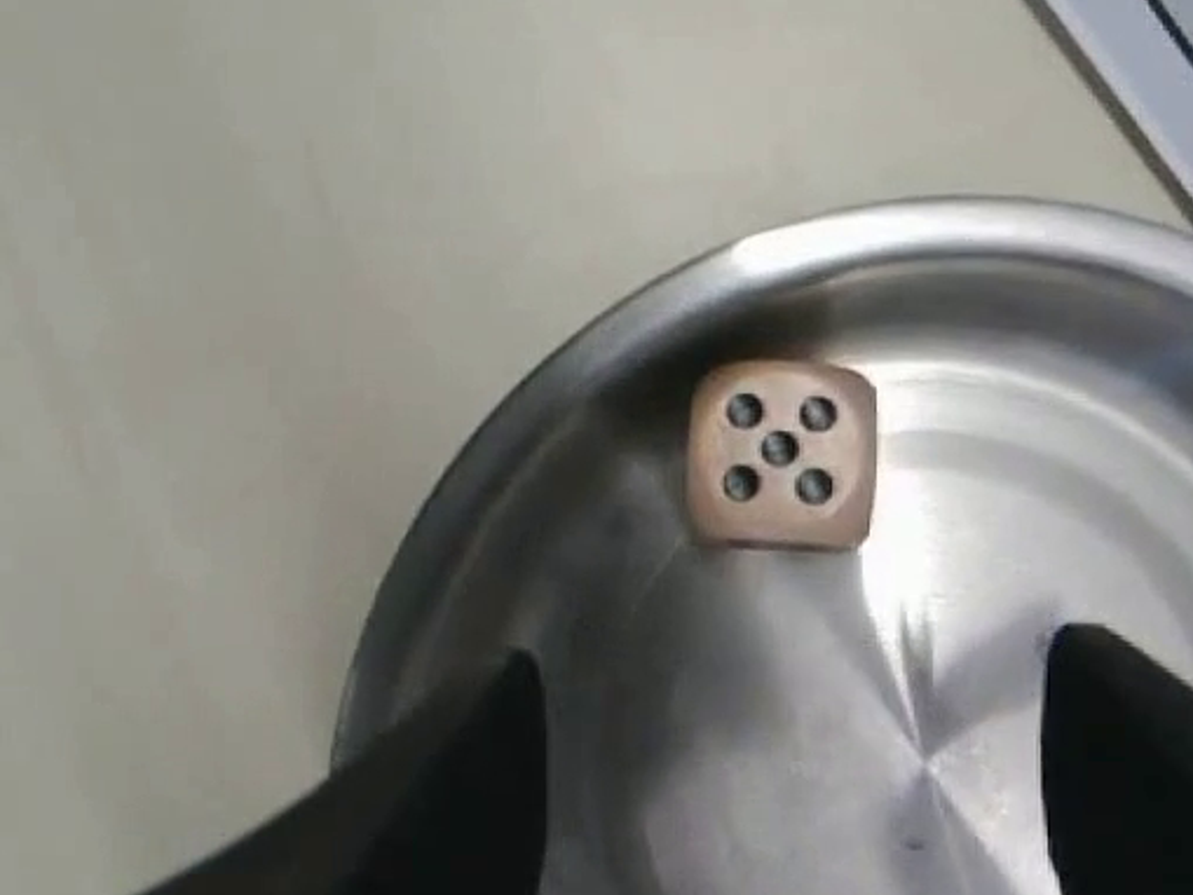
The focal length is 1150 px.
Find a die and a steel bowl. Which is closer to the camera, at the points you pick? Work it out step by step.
Die: pixel (779, 429), depth ~ 18.2 cm
Steel bowl: pixel (1142, 441), depth ~ 20.8 cm
Compare the depths: 18.2 < 20.8
Answer: die
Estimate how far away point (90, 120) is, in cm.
21.2
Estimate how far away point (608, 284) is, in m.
0.212
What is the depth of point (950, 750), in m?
0.207
